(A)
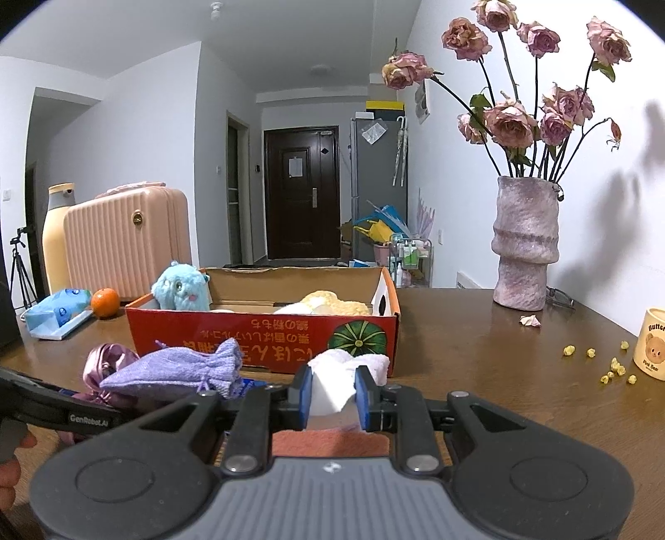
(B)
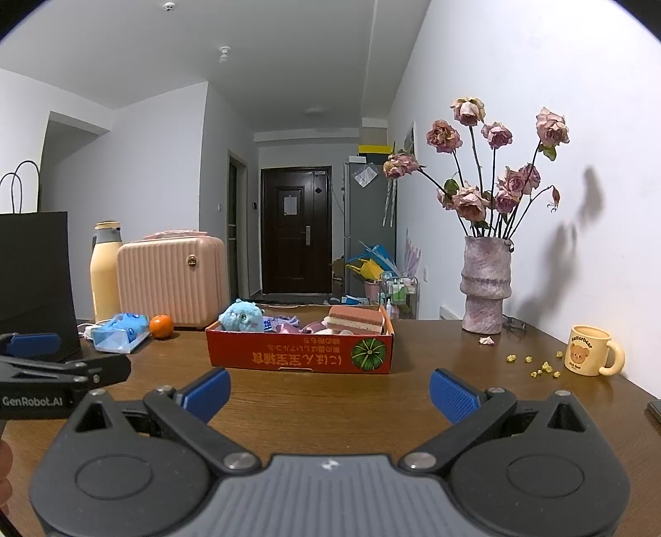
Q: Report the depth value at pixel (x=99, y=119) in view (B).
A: Looks like 2.326 meters.
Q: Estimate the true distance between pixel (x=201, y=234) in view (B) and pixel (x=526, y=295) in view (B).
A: I'd say 0.966 meters.
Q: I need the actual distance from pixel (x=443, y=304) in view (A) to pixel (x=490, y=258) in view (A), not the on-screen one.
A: Best guess: 0.744 meters.
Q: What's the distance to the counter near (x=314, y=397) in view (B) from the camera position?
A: That's 0.439 meters.
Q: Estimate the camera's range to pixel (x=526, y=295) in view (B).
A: 0.807 meters, roughly.
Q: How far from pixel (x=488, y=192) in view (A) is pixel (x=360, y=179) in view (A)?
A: They're about 1.988 meters apart.
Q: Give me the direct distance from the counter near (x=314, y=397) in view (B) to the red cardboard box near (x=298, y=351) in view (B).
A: Just about 0.096 meters.
